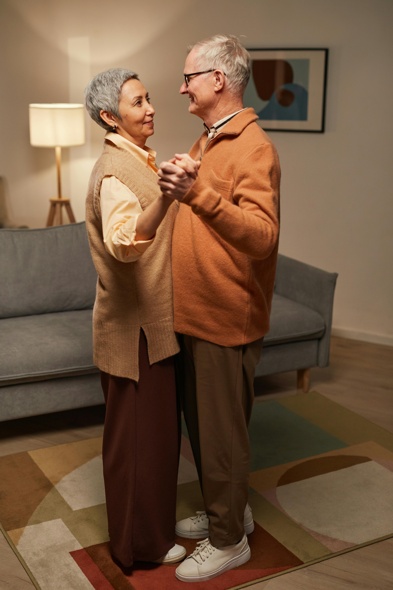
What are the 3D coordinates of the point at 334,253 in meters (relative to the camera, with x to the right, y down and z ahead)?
(0.99, -0.30, 4.15)

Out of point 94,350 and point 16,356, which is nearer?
point 94,350

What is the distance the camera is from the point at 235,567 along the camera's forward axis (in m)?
1.88

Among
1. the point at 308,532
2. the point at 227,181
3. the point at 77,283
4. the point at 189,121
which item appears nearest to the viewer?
the point at 227,181

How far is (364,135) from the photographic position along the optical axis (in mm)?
3867

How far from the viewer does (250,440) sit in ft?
8.94

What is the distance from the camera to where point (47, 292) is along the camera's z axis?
3021 millimetres

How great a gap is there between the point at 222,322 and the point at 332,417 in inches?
60.8

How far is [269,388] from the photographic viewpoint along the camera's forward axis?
331cm

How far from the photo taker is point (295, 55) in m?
3.90

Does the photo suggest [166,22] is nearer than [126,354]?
No

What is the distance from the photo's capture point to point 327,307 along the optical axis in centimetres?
319

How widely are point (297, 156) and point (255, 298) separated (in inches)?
106

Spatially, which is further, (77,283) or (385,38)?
(385,38)

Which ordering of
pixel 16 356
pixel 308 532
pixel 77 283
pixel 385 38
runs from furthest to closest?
1. pixel 385 38
2. pixel 77 283
3. pixel 16 356
4. pixel 308 532

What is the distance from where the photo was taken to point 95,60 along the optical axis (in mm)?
4656

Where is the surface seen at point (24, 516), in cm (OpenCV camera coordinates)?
(-63, 81, 211)

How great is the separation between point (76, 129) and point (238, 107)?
305 centimetres

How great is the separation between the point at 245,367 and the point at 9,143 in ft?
13.2

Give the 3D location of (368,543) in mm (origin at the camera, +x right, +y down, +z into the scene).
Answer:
(599, 865, 2006)

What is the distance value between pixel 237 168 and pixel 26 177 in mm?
3972

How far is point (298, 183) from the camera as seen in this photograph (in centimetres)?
414

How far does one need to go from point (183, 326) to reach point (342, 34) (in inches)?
116
